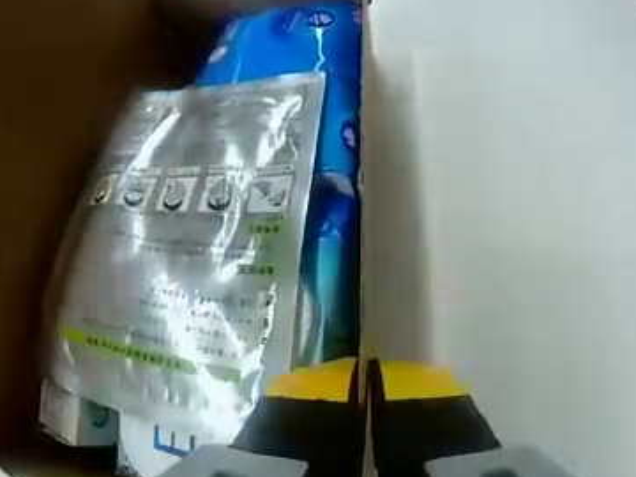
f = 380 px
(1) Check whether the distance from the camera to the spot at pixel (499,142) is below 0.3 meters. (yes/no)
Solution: Yes
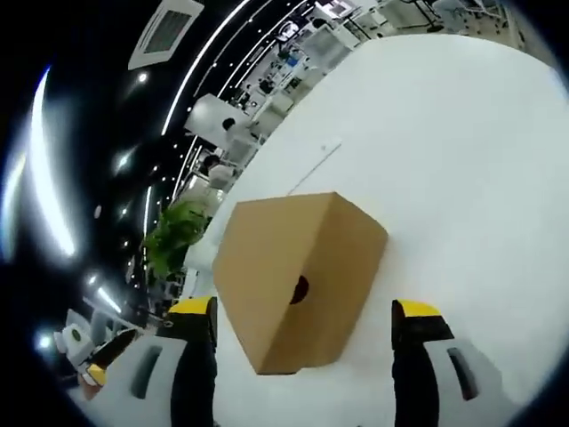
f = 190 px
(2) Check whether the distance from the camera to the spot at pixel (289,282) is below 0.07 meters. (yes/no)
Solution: No
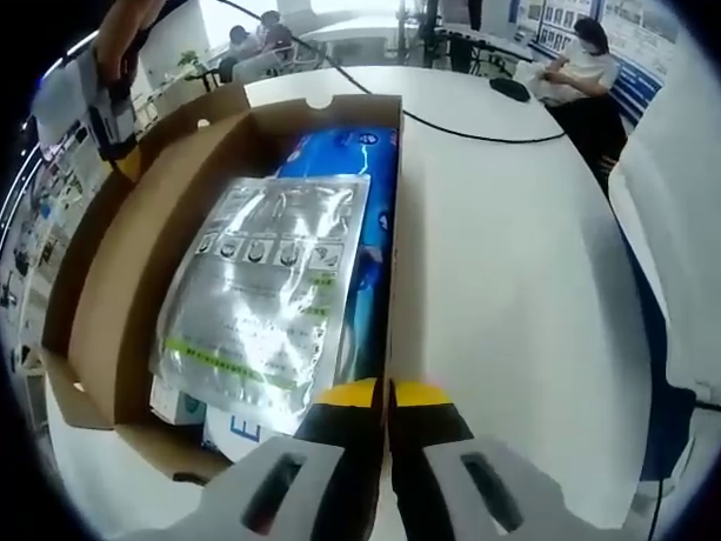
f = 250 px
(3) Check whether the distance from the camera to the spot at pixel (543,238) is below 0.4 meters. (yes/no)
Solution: Yes
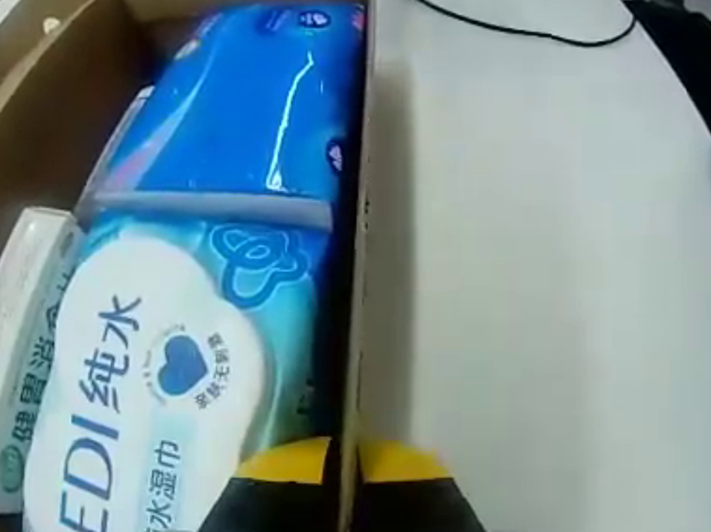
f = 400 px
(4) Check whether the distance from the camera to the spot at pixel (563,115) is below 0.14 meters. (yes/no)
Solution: No
